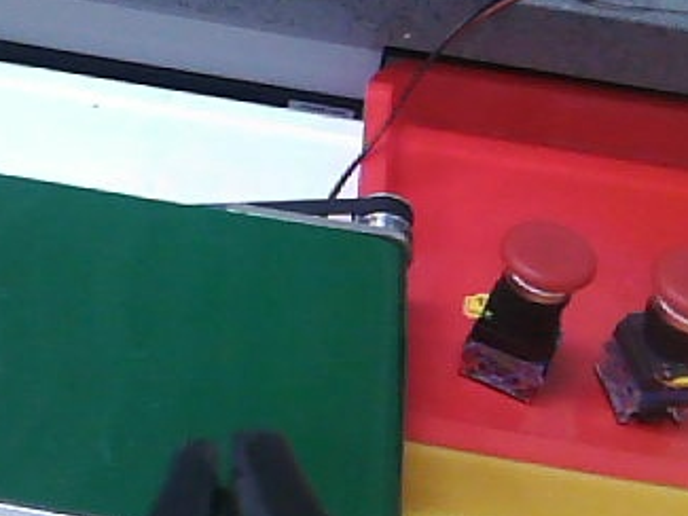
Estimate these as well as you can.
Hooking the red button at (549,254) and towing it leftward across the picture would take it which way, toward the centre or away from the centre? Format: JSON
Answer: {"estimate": "toward the centre"}
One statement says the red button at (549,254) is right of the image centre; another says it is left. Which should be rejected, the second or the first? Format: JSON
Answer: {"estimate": "the second"}
